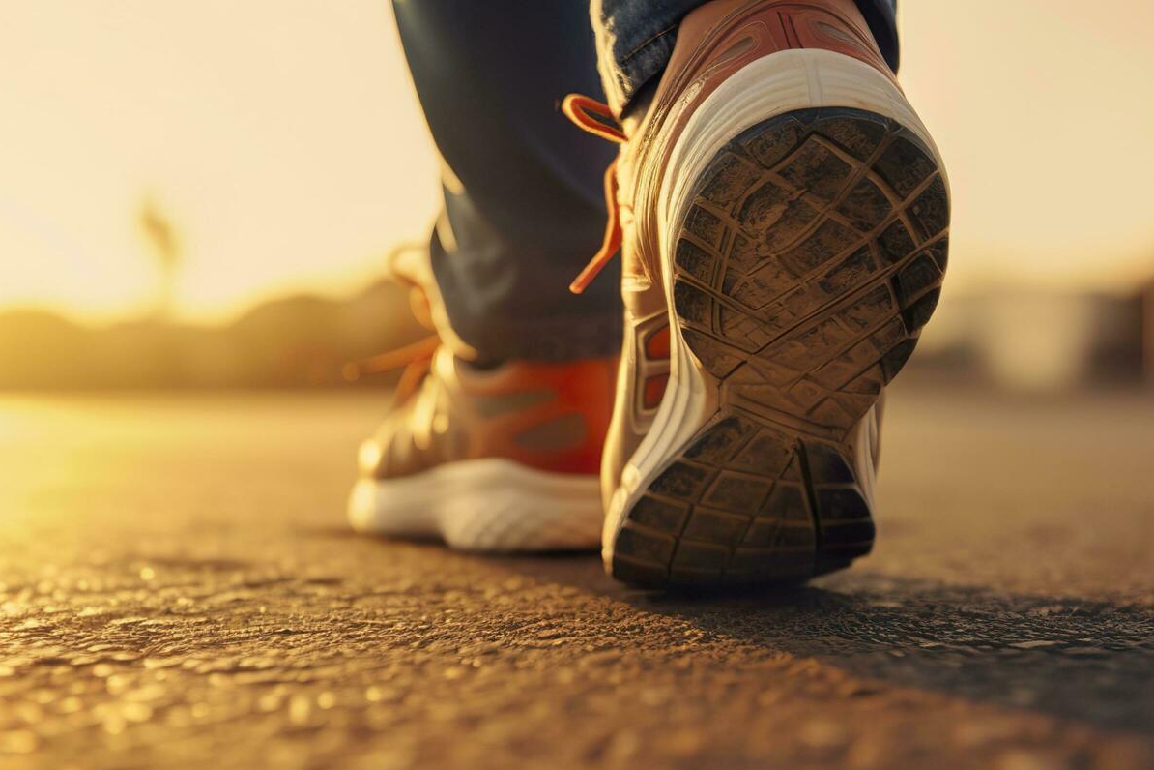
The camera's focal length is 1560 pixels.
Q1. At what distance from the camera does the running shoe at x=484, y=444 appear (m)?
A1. ~0.862m

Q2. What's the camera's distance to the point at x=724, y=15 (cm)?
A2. ~60.0cm

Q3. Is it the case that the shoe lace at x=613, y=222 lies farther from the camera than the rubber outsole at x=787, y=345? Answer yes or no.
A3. yes

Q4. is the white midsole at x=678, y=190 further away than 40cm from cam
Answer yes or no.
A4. yes

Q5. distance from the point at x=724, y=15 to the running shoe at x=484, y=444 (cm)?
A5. ~32.0cm

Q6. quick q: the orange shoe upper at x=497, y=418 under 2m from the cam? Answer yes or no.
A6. yes

